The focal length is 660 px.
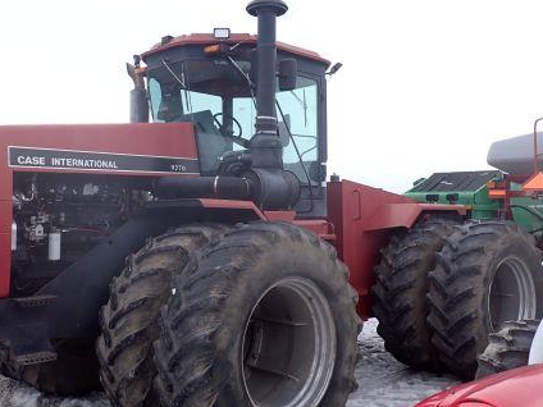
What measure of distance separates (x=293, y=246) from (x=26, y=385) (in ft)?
9.50

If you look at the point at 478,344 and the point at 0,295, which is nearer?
the point at 0,295

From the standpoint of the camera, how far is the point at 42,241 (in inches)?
160

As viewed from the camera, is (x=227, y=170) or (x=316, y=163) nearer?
(x=227, y=170)

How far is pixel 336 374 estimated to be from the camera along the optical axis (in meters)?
4.12

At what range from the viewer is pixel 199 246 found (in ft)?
12.5

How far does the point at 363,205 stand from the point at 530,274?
1.72 m

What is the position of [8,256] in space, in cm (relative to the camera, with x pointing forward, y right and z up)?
(367, -150, -30)

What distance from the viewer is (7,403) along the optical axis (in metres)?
4.99

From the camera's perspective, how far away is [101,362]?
3674 millimetres

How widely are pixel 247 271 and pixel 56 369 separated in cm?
217

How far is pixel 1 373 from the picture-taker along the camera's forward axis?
5234 millimetres

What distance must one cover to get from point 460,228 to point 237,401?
3.18 metres

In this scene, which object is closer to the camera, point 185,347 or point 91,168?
point 185,347

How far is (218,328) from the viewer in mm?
3425

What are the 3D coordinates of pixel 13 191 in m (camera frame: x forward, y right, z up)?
(3.83, -1.54, 0.07)

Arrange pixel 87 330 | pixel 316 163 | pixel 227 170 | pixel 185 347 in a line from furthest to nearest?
pixel 316 163 > pixel 227 170 > pixel 87 330 > pixel 185 347

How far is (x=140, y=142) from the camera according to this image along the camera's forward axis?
177 inches

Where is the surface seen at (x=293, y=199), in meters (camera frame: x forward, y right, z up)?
(5.11, 0.17, 0.04)

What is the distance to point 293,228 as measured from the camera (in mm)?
4073

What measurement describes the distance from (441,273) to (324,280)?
1.81 m

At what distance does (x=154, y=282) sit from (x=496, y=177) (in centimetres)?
1200

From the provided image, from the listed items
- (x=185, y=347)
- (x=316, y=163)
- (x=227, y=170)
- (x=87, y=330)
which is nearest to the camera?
(x=185, y=347)
